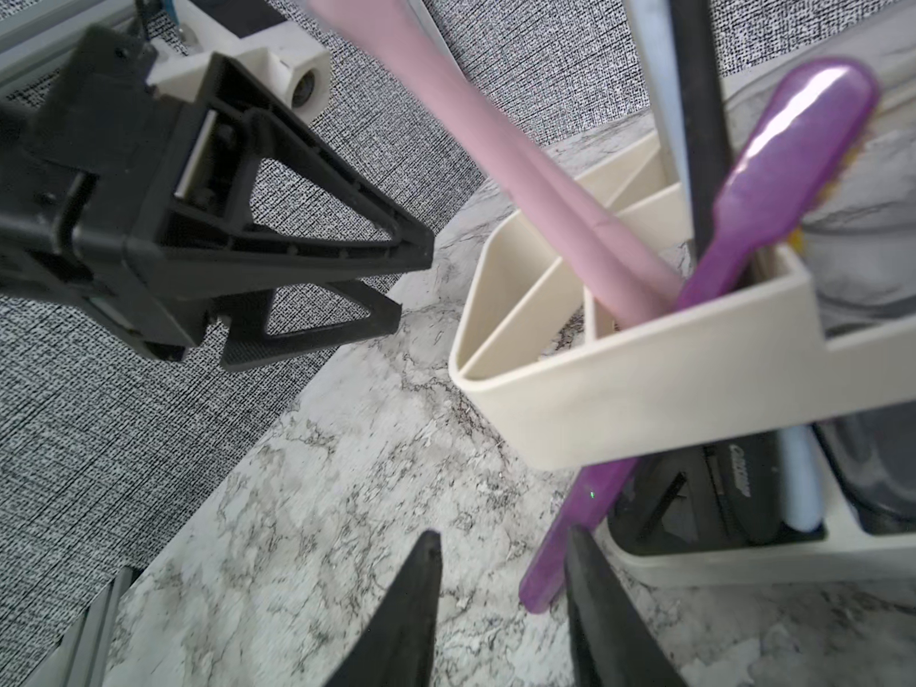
Prompt: How far is the toothbrush seen at (820, 108) from where the picture was taken?
1) 0.052 metres
2) 0.116 metres
3) 0.078 metres
Response: 1)

Prompt: Tell me whether the hand should shift up or down, as the wrist camera sees it, to point at the toothbrush seen at (820, 108).
1) down
2) up
Response: 2)

Prompt: gripper to the toothbrush seen at (820, 108): go left or go right?
1) left
2) right
Response: 2)

